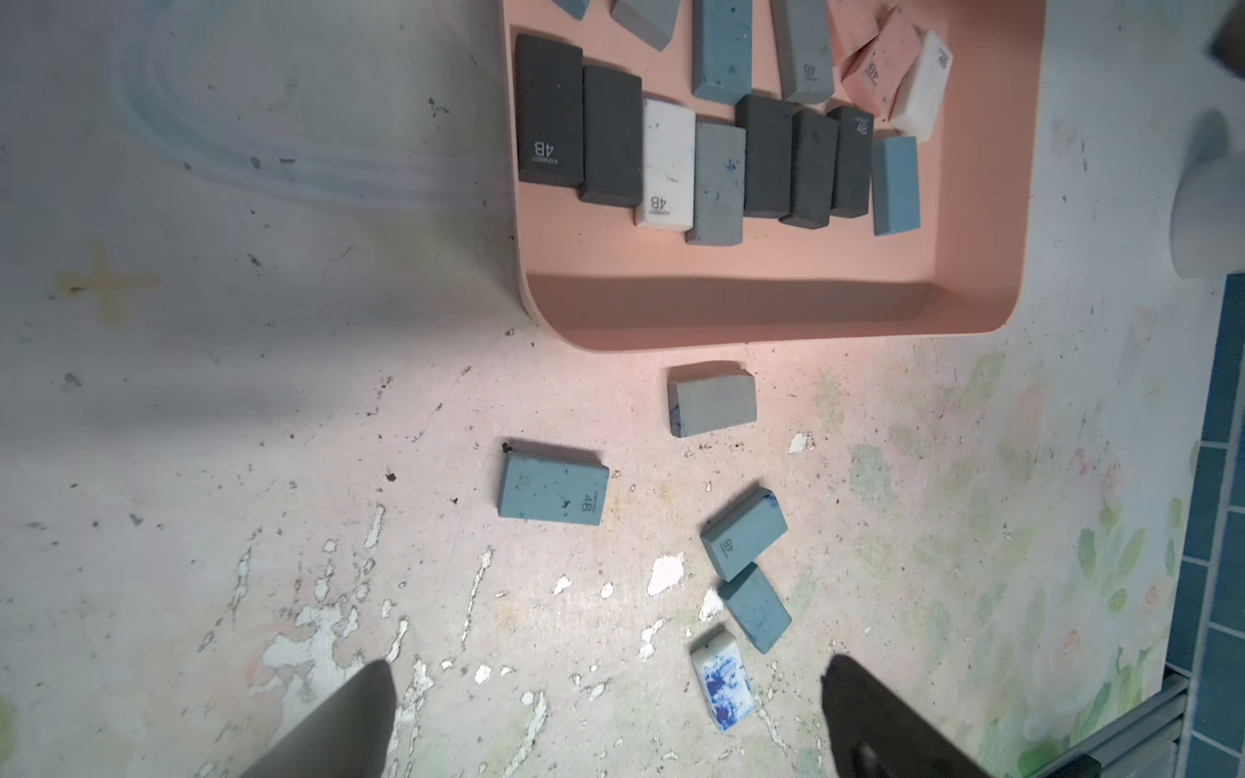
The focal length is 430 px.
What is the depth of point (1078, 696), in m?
0.41
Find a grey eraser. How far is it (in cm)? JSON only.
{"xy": [714, 399], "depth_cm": 20.8}
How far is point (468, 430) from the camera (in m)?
0.17
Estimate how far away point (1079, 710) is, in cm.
41.4
